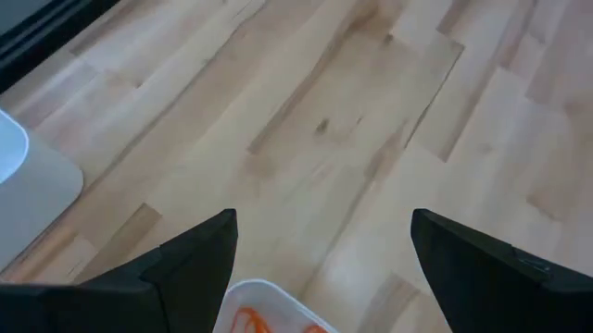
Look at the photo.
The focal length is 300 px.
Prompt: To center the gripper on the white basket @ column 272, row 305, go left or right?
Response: left

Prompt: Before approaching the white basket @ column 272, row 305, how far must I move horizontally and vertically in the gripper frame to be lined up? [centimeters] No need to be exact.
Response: 3 to the left and 14 down

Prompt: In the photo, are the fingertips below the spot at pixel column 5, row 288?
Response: no

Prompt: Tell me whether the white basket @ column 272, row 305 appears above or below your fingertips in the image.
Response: below

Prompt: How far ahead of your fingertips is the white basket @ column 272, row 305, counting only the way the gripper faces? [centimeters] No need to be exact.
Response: 10

